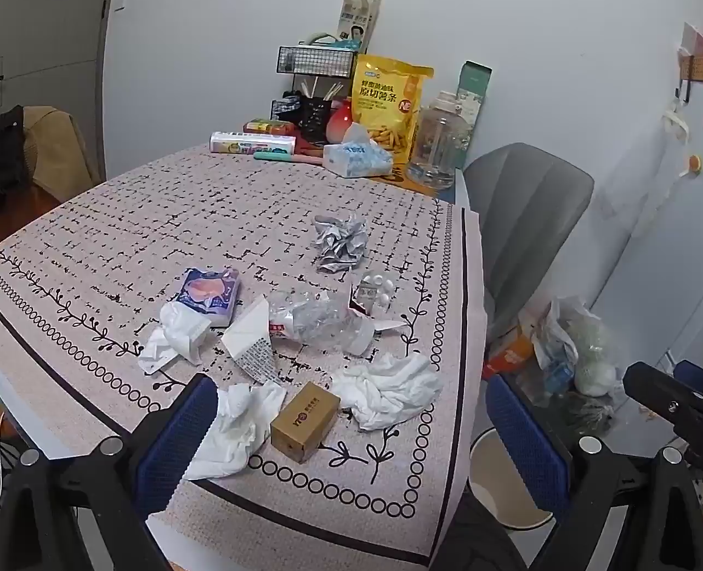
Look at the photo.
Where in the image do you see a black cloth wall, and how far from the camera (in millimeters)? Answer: Not in view
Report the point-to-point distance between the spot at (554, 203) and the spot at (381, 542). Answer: 885 mm
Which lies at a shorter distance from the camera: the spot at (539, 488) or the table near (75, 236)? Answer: The spot at (539, 488)
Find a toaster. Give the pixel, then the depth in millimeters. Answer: Not in the image
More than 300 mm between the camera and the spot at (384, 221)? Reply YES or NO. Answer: YES
